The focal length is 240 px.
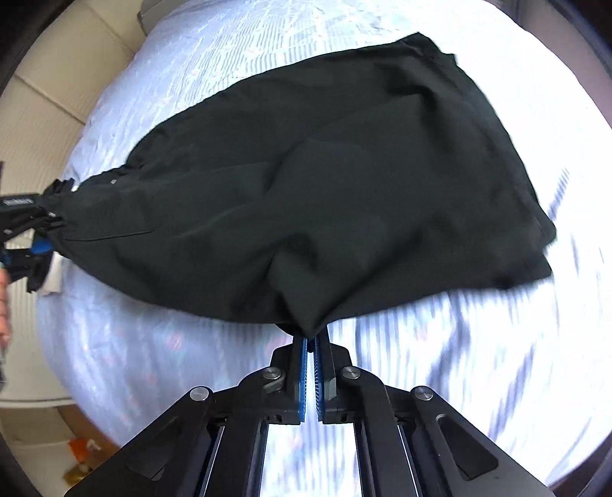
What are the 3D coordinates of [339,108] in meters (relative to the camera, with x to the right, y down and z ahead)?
(0.027, -0.139, 0.178)

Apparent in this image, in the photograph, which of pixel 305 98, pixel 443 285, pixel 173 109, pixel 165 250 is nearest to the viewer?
pixel 443 285

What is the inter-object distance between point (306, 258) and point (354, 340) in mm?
61

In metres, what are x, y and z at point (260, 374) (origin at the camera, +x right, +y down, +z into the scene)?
(-0.017, 0.040, 0.077)

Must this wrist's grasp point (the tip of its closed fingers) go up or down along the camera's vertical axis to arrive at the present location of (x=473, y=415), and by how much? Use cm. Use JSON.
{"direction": "down", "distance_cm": 6.9}

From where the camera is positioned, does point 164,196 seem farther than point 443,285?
Yes

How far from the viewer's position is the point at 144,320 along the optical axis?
0.629ft

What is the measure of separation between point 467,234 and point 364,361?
0.351 ft

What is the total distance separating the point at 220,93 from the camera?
21.5 cm

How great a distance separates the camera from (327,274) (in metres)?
0.13

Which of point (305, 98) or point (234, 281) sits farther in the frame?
point (305, 98)

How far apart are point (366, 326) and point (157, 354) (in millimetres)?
194

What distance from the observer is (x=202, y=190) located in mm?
163

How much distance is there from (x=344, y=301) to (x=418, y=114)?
165 millimetres

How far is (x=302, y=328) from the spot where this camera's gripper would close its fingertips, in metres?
0.02

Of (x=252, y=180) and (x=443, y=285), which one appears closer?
(x=443, y=285)

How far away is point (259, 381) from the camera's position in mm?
73

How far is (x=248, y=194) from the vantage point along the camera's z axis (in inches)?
6.24

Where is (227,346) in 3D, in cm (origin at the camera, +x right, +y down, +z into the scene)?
(-6.2, 6.4, 16.6)

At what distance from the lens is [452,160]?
142 millimetres

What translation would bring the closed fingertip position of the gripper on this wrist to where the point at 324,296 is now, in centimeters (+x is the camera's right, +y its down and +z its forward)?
(0.8, -1.8, 0.1)

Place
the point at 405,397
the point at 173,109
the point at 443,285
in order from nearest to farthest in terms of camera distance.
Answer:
the point at 405,397, the point at 443,285, the point at 173,109

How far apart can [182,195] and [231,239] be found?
67 mm

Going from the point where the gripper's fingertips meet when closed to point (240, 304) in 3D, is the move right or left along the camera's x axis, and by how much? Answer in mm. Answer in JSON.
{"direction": "left", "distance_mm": 45}

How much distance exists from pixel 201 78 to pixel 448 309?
41.6 cm

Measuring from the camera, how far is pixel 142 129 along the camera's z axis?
10.47 inches

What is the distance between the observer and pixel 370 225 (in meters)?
0.14
